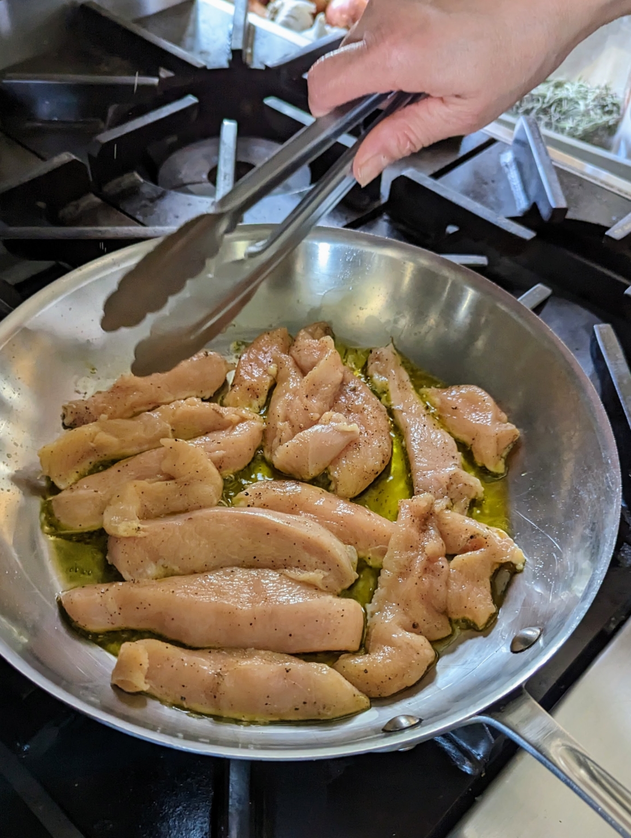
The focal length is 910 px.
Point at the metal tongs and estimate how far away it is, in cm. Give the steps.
Pixel: (219, 223)
Endpoints: (131, 367), (408, 93)
Span in the image = √((408 − 131)² + (367 − 93)²) = 390 px
Real span ≈ 18.9 cm
Distance from the camera = focal length × real span / span in the image = 910 × 18.9 / 390 = 44.1 cm
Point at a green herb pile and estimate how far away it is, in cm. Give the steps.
Pixel: (573, 109)
Endpoints: (521, 99), (619, 120)
Span in the image = √((619 − 521)² + (120 − 99)²) = 100 px
Real span ≈ 8.7 cm
Distance from the camera = focal length × real span / span in the image = 910 × 8.7 / 100 = 79.2 cm
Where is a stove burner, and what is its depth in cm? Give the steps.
Pixel: (206, 160)
Endpoints: (159, 170), (308, 167)
Span in the image = √((308 − 159)² + (170 − 167)²) = 149 px
Real span ≈ 10.0 cm
Distance from the camera = focal length × real span / span in the image = 910 × 10.0 / 149 = 61.1 cm
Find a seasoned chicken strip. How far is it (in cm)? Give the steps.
Pixel: (224, 610)
Endpoints: (60, 597), (362, 620)
Span in the image = √((362 − 60)² + (620 − 597)²) = 303 px
Real span ≈ 13.8 cm
Distance from the camera = focal length × real span / span in the image = 910 × 13.8 / 303 = 41.4 cm
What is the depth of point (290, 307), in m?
0.541
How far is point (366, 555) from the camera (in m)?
0.452
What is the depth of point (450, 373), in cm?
52.7
